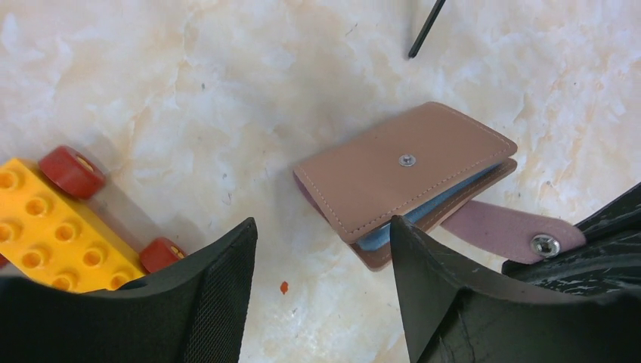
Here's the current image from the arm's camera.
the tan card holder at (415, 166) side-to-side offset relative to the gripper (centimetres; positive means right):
+5
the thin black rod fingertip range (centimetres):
15
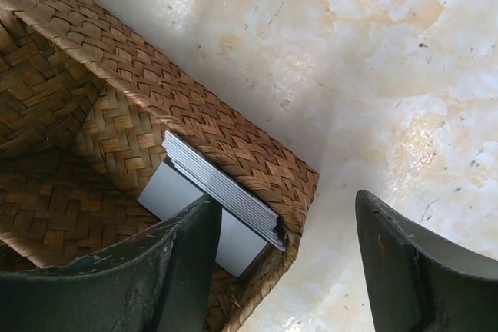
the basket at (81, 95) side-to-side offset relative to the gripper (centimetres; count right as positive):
-13
